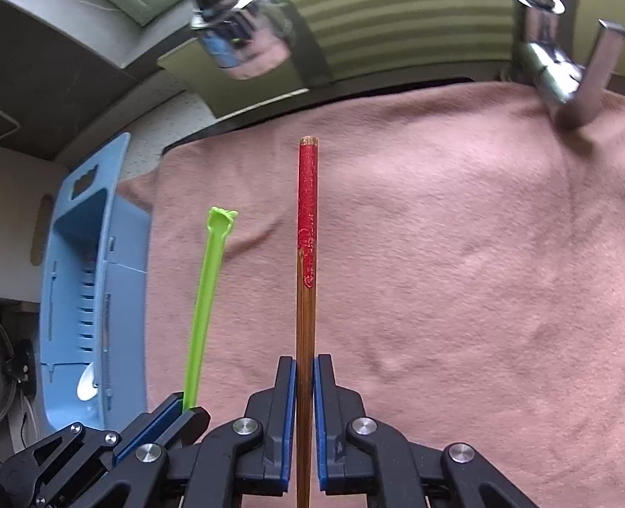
I'm wondering how far the towel located at <480, 287> is from the surface at <149, 95>. Give it in millimetres.
469 mm
Report the depth value at the towel located at <480, 287>. Give it in millimetres.
173 mm
Which one is farther, camera-wise: the spoon located at <207, 297> or the blue basket located at <70, 297>?
The blue basket
Compare the depth of the surface at <136, 217> and the surface at <149, 95>; which is closer to the camera?
The surface at <136, 217>
